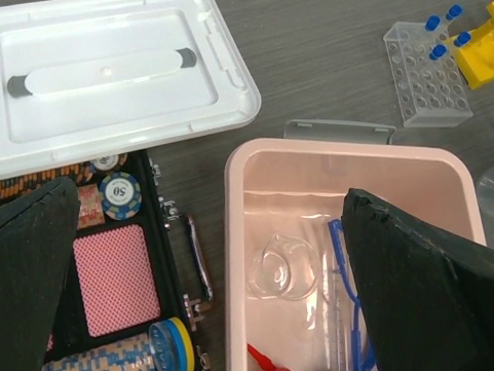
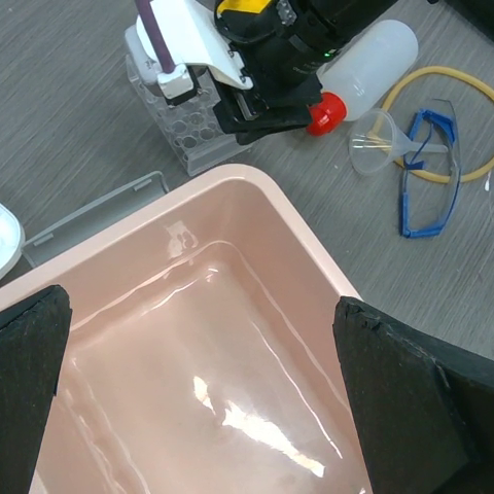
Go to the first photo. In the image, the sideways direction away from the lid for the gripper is right.
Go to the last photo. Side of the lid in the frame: right.
